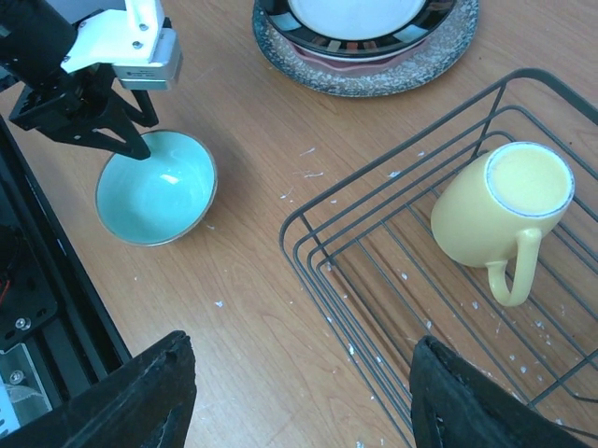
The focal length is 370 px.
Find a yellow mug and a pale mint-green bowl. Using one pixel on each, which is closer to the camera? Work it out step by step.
Yellow mug: at (492, 217), depth ≈ 24.9 cm
Pale mint-green bowl: at (152, 200), depth ≈ 38.3 cm
Comparison: 24.9 < 38.3
Closer to the camera: yellow mug
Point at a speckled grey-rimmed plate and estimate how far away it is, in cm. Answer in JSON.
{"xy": [447, 44], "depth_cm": 42.2}
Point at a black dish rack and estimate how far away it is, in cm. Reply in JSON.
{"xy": [362, 252], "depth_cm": 36.4}
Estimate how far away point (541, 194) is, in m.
0.238
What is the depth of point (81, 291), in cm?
38.2
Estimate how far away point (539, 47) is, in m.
0.425
